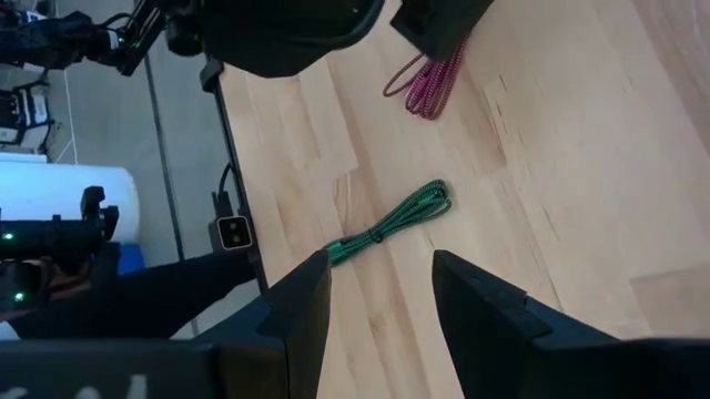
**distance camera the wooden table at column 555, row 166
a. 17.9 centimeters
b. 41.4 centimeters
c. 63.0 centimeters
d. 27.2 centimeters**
d. 27.2 centimeters

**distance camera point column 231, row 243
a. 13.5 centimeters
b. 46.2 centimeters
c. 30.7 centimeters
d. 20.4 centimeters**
b. 46.2 centimeters

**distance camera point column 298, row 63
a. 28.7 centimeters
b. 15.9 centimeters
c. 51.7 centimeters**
b. 15.9 centimeters

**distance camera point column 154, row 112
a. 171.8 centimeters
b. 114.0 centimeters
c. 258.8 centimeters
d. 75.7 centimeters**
c. 258.8 centimeters

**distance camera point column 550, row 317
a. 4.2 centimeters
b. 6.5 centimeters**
b. 6.5 centimeters

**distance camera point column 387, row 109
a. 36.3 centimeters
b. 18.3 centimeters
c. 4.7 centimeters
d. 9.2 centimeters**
a. 36.3 centimeters

